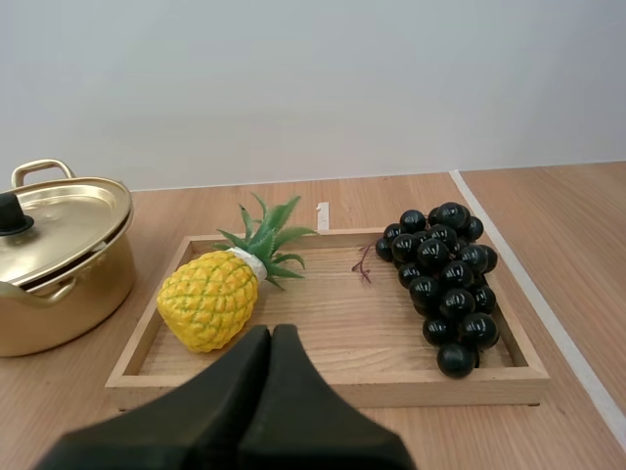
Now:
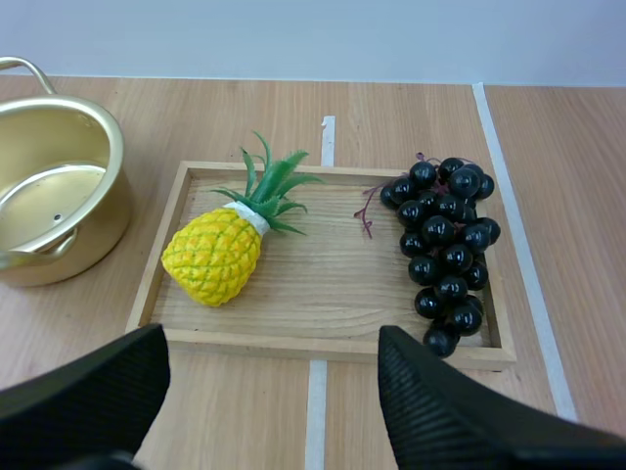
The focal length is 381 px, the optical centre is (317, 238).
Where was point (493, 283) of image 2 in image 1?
[503, 307]
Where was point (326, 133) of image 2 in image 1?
[320, 214]
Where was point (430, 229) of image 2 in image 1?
[425, 252]
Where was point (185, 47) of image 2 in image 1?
[196, 160]
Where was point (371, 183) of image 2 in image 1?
[365, 242]
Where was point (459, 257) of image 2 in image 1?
[458, 272]
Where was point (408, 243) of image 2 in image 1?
[406, 273]
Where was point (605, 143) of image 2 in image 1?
[582, 201]
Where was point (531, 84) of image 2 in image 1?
[501, 167]
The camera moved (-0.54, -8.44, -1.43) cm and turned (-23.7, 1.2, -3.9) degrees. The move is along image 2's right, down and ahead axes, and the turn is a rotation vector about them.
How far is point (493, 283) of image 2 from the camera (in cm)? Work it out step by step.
In image 1: (503, 307)
Lens distortion: small
Without the rotation = (503, 307) rotated by (23.7, -1.2, 3.9) degrees = (494, 160)
Parallax in y = 160 − 283 = -123 px
Pixels from centre = 160 − 238 = -78 px
Depth = (focal length × move down − pixels from centre × move ahead) ÷ parallax = (381 × (-8.44) − (-78) × (-1.43)) ÷ (-123) = (-3215.64 − 111.54) ÷ (-123) = -3327.18 ÷ (-123) = 27.1 cm
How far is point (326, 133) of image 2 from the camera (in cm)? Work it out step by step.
In image 1: (320, 214)
Lens distortion: small
Without the rotation = (320, 214) rotated by (23.7, -1.2, 3.9) degrees = (319, 41)
Parallax in y = 41 − 133 = -92 px
Pixels from centre = 41 − 238 = -197 px
Depth = (focal length × move down − pixels from centre × move ahead) ÷ parallax = (381 × (-8.44) − (-197) × (-1.43)) ÷ (-92) = (-3215.64 − 281.71) ÷ (-92) = -3497.35 ÷ (-92) = 38.0 cm
